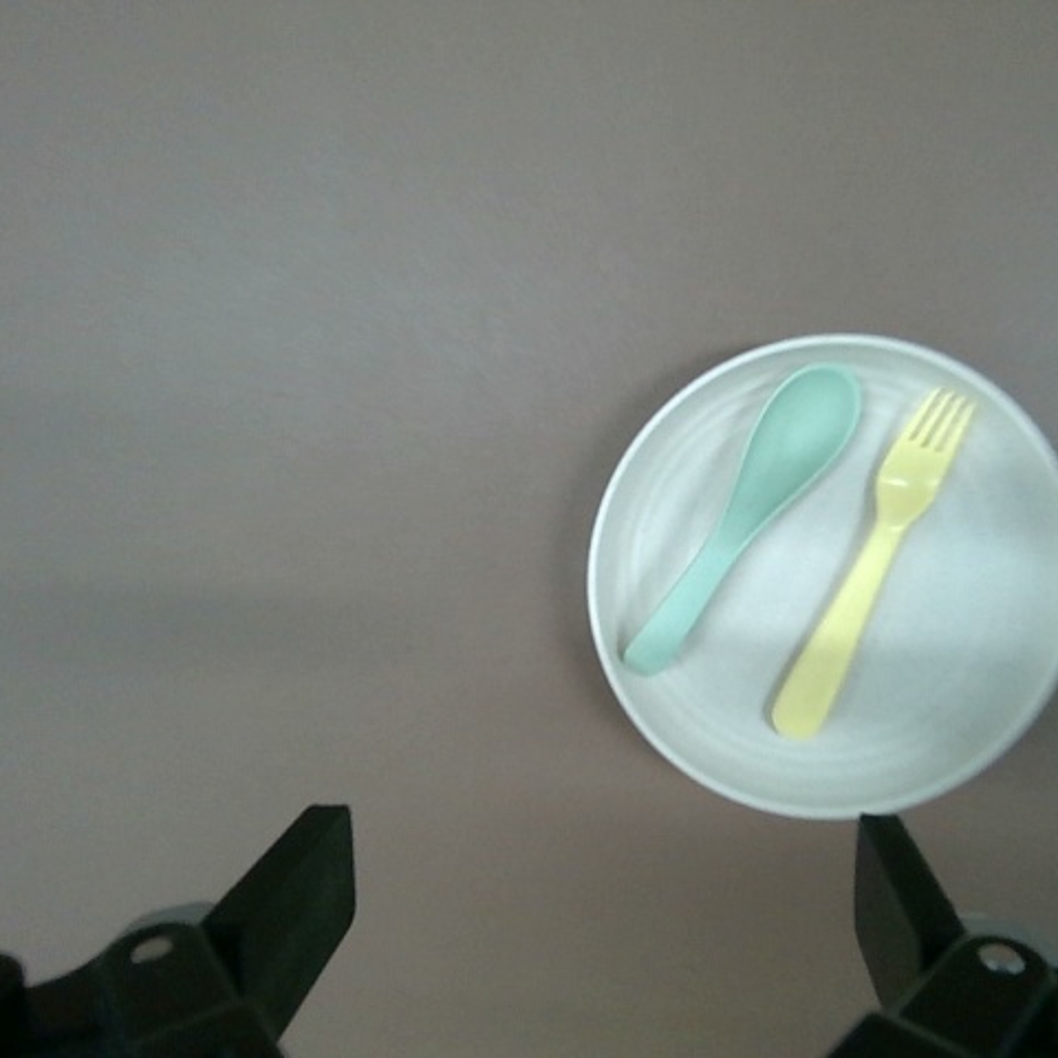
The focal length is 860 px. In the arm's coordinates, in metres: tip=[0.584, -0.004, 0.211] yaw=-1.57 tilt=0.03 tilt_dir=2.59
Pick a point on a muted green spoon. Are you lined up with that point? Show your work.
Muted green spoon: pixel (807, 424)
Going straight down, the gripper lands at: (642, 636)
Error right in the picture: about 0.067 m
Error up in the picture: about 0.085 m
Picture right, in the arm's axes = (cos(yaw), sin(yaw)) = (cos(-1.57), sin(-1.57)) = (0.001, -1.000)
Picture up, in the arm's axes = (-sin(yaw), cos(yaw)) = (1.000, 0.001)
Move = error right * picture right + error up * picture up = 0.067 * (0.001, -1.000) + 0.085 * (1.000, 0.001) = (0.085, -0.067) m
New position = tip + move = (0.584, -0.004) + (0.085, -0.067) = (0.669, -0.071) m
Length of the move = sqrt(0.085^2 + (-0.067)^2) = 0.108 m
Lined up (within 0.02 m)? 0.108 >= 0.02, so no
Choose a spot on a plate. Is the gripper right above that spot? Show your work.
Plate: pixel (968, 640)
Going straight down, the gripper lands at: (642, 636)
Error right in the picture: about 0.138 m
Error up in the picture: about -0.007 m
Picture right, in the arm's axes = (cos(yaw), sin(yaw)) = (cos(-1.57), sin(-1.57)) = (0.001, -1.000)
Picture up, in the arm's axes = (-sin(yaw), cos(yaw)) = (1.000, 0.001)
Move = error right * picture right + error up * picture up = 0.138 * (0.001, -1.000) + (-0.007) * (1.000, 0.001) = (-0.007, -0.138) m
New position = tip + move = (0.584, -0.004) + (-0.007, -0.138) = (0.577, -0.142) m
Length of the move = sqrt((-0.007)^2 + (-0.138)^2) = 0.138 m
Lined up (within 0.02 m)? 0.138 >= 0.02, so no
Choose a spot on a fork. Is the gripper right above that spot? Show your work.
Fork: pixel (913, 468)
Going straight down, the gripper lands at: (642, 636)
Error right in the picture: about 0.112 m
Error up in the picture: about 0.067 m
Picture right, in the arm's axes = (cos(yaw), sin(yaw)) = (cos(-1.57), sin(-1.57)) = (0.001, -1.000)
Picture up, in the arm's axes = (-sin(yaw), cos(yaw)) = (1.000, 0.001)
Move = error right * picture right + error up * picture up = 0.112 * (0.001, -1.000) + 0.067 * (1.000, 0.001) = (0.067, -0.112) m
New position = tip + move = (0.584, -0.004) + (0.067, -0.112) = (0.651, -0.116) m
Length of the move = sqrt(0.067^2 + (-0.112)^2) = 0.131 m
Lined up (within 0.02 m)? 0.131 >= 0.02, so no
